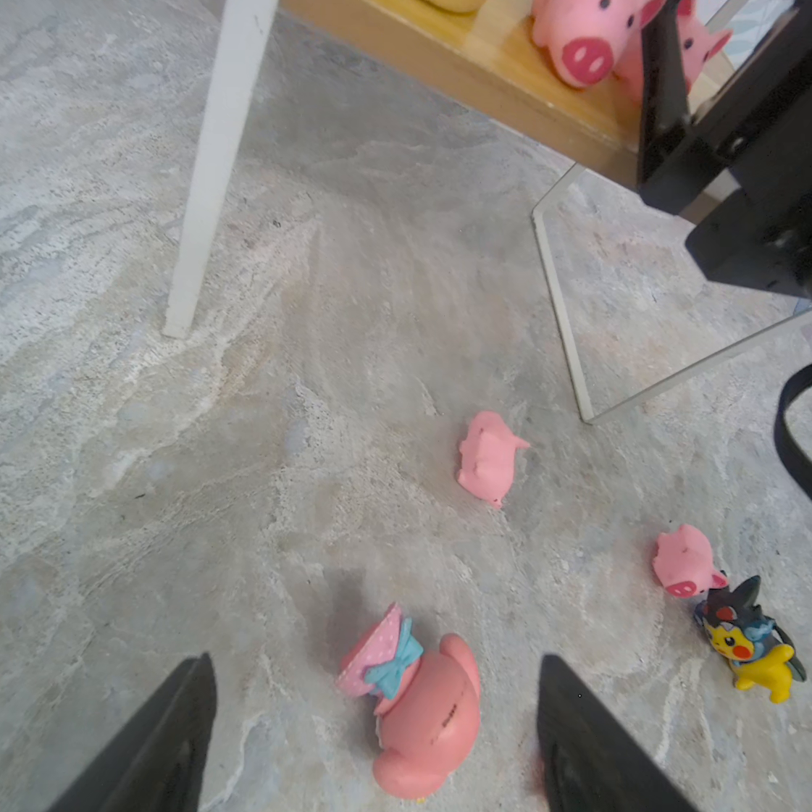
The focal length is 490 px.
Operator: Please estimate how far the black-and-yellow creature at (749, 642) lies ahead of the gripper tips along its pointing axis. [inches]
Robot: roughly 5.2 inches
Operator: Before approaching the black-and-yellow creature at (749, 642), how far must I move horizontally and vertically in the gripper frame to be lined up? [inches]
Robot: 8.7 inches to the right / 6.3 inches down
